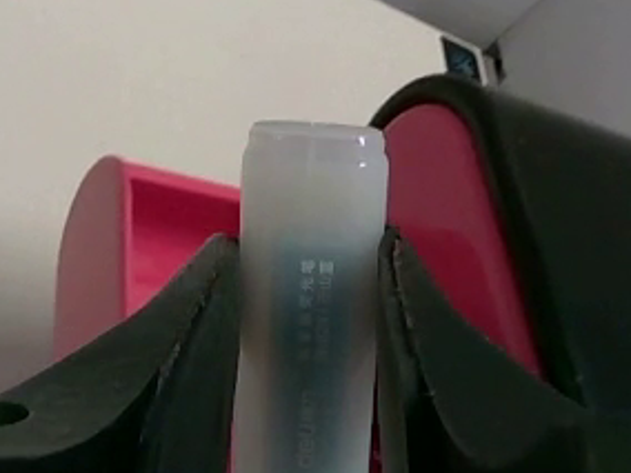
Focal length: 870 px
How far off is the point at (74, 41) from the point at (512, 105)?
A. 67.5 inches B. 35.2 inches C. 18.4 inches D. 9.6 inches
D
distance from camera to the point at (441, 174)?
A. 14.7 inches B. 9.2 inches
B
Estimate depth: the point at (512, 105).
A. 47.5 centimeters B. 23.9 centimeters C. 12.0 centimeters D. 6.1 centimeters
B
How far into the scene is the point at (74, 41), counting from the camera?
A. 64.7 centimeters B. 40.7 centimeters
B
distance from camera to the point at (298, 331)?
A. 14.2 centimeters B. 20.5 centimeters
A
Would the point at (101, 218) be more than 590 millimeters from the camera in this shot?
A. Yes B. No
B
